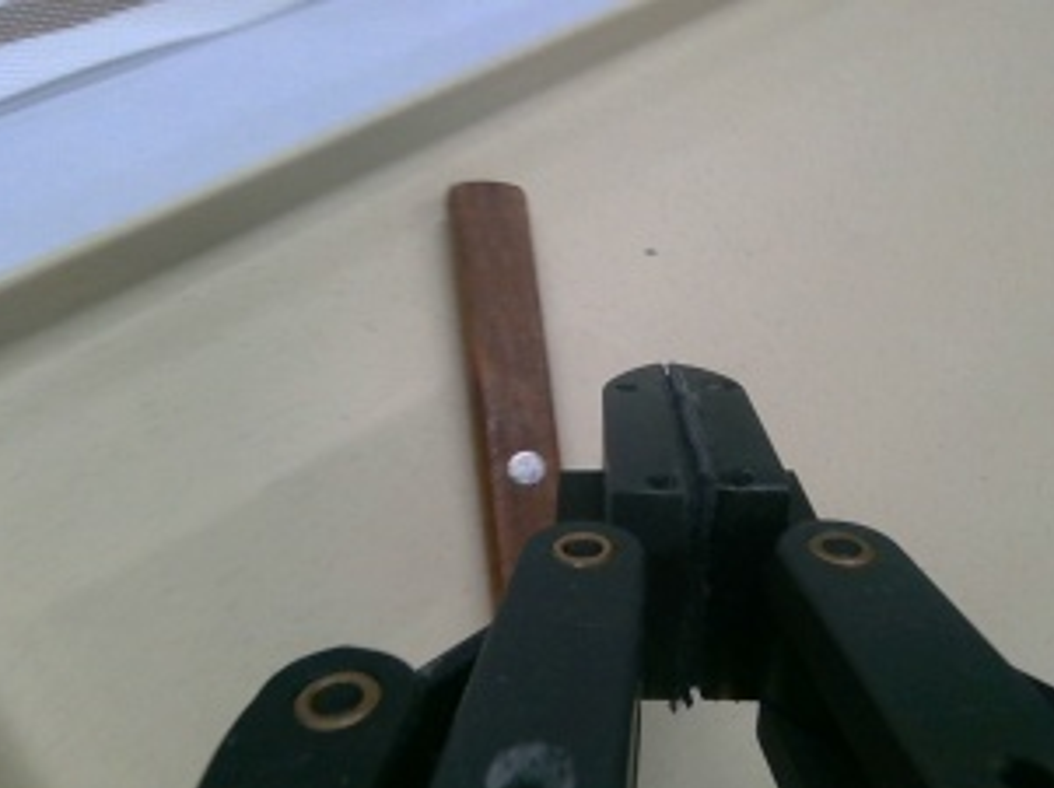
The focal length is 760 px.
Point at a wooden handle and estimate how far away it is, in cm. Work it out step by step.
Position in the image: (491, 257)
Opposite edges: (469, 393), (549, 384)
Size in pixels = sqrt((549 - 469)^2 + (393 - 384)^2) = 81 px
True size: about 1.5 cm
Distance from the camera = focal length * true size / size in pixels = 760 * 1.5 / 81 = 14.1 cm
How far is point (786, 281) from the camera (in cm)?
17.3
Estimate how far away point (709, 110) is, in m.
0.19
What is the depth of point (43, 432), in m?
0.12
